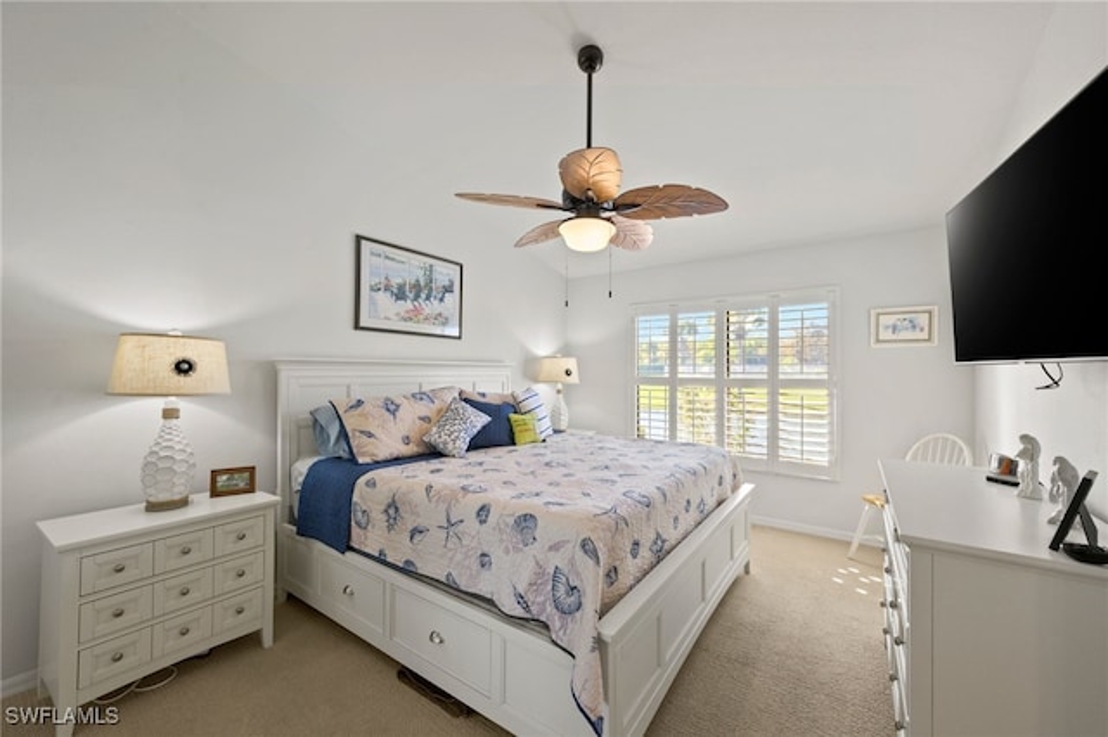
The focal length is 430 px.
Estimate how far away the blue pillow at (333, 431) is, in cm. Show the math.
Edges: (327, 403), (343, 459)
True span: about 34.8 cm
Apparent span = sqrt((343 - 327)^2 + (459 - 403)^2) = 58 px
Depth = focal length * true span / apparent span = 430 * 34.8 / 58 = 258.0 cm
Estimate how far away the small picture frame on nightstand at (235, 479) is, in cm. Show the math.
Edges: (209, 483), (256, 479)
True span: about 23.9 cm
Apparent span = sqrt((256 - 209)^2 + (483 - 479)^2) = 47 px
Depth = focal length * true span / apparent span = 430 * 23.9 / 47 = 218.7 cm
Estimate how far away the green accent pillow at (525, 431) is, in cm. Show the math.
Edges: (520, 413), (526, 444)
True span: about 23.5 cm
Apparent span = sqrt((526 - 520)^2 + (444 - 413)^2) = 32 px
Depth = focal length * true span / apparent span = 430 * 23.5 / 32 = 315.8 cm
